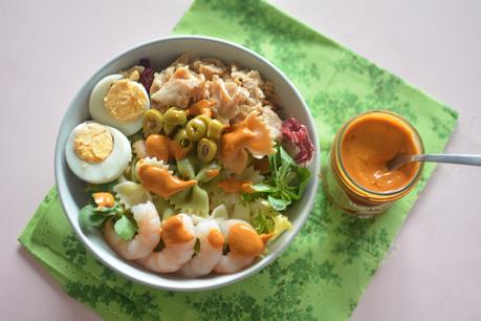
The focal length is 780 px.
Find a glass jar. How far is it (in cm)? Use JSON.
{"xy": [353, 188], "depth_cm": 58.5}
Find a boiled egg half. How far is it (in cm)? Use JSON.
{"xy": [97, 152], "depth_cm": 57.4}
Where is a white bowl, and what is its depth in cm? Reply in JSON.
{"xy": [161, 61], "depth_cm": 61.4}
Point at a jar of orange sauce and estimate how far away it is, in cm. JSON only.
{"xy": [369, 163], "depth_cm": 60.4}
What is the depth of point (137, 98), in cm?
58.1
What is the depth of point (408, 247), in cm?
63.7
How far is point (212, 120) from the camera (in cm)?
56.8
